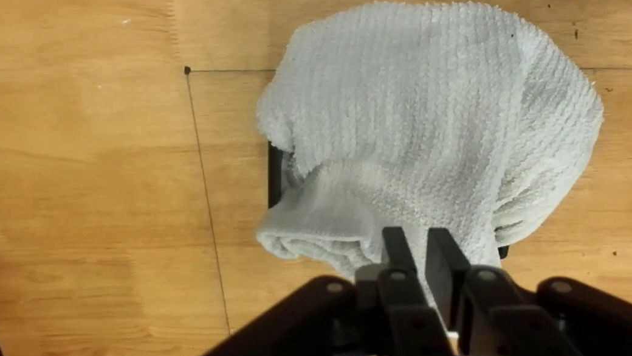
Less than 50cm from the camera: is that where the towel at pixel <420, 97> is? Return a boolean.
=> true
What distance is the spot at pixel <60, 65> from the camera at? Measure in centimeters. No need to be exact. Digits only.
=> 35
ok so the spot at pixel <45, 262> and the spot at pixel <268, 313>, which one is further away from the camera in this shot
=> spot at pixel <45, 262>
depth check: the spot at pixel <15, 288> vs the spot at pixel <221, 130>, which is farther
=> spot at pixel <15, 288>
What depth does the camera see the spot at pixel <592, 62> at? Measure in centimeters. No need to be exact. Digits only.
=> 33
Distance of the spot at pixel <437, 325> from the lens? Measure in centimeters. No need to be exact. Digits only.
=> 10
